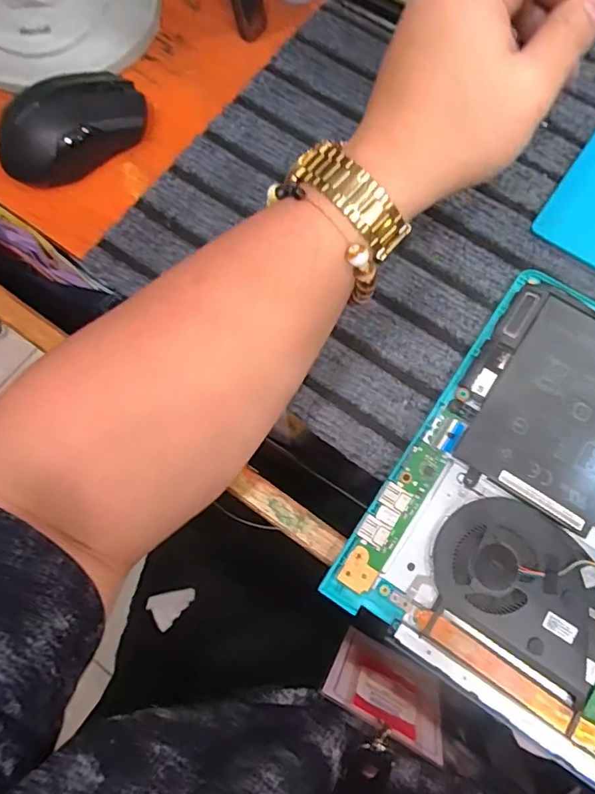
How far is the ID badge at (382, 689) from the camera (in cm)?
40.4
